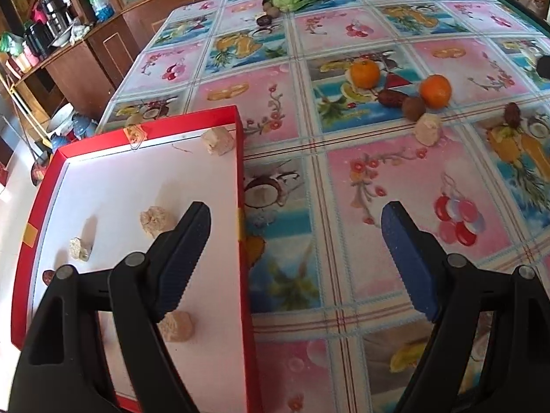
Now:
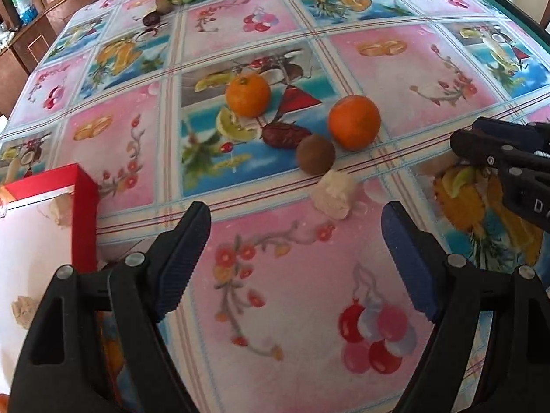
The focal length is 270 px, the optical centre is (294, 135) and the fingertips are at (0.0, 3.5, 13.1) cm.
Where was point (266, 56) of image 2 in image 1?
[369, 53]
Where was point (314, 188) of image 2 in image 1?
[414, 127]
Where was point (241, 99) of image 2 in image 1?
[362, 74]
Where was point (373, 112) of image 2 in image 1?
[449, 87]
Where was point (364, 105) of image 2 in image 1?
[443, 80]
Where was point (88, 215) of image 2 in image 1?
[241, 145]
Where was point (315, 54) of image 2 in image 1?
[404, 54]
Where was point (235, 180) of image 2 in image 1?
[360, 123]
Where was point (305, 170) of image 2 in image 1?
[408, 118]
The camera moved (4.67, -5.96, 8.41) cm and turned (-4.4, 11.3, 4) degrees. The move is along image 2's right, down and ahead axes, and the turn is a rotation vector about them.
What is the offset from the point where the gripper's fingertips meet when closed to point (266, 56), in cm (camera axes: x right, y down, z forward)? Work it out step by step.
Match in image 1: (369, 53)
Lens distortion: too large to triangulate
Depth by eye ≈ 23.0 cm
Right of the camera ≈ -2.5 cm
Down from the camera ≈ -7.0 cm
Offset = (right, down, depth) - fingertips = (-2.5, -7.0, 23.0) - (0.0, 3.5, 13.1) = (-2.5, -10.5, 9.9) cm
Is that point where the fingertips would close? no
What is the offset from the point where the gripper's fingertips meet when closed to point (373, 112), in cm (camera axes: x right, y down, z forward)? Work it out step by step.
Match in image 1: (449, 87)
Lens distortion: too large to triangulate
Depth by eye ≈ 15.2 cm
Right of the camera ≈ 4.6 cm
Down from the camera ≈ -1.3 cm
Offset = (right, down, depth) - fingertips = (4.6, -1.3, 15.2) - (0.0, 3.5, 13.1) = (4.6, -4.8, 2.1) cm
Is that point where the fingertips would close? no
